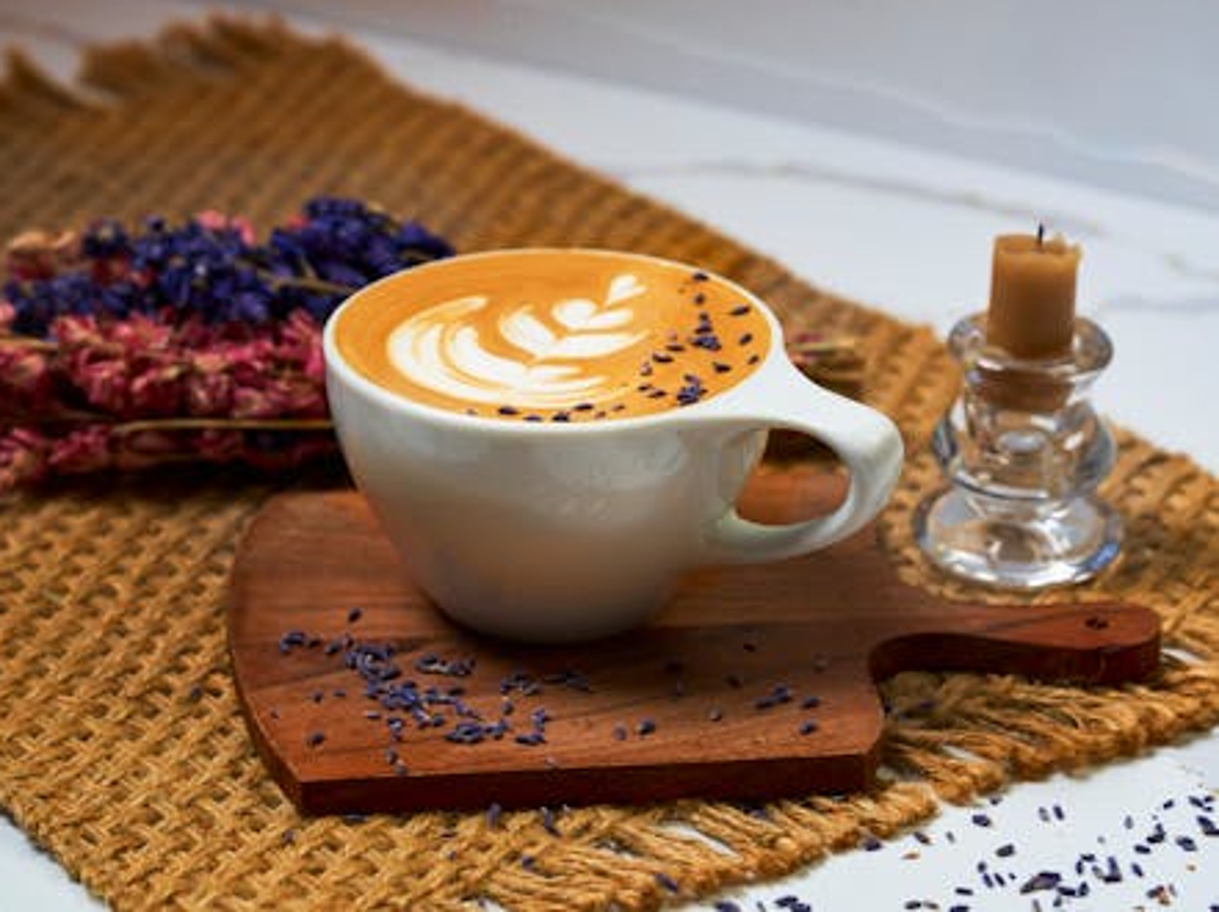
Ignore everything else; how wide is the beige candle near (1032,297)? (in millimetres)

Around 20 mm.

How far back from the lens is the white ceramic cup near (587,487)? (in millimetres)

Around 736 mm.

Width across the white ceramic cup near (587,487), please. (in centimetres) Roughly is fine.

Around 12 cm.

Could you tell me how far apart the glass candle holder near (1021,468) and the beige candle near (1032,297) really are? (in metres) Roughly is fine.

Around 0.05 m.

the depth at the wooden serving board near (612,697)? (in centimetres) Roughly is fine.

Around 76 cm.

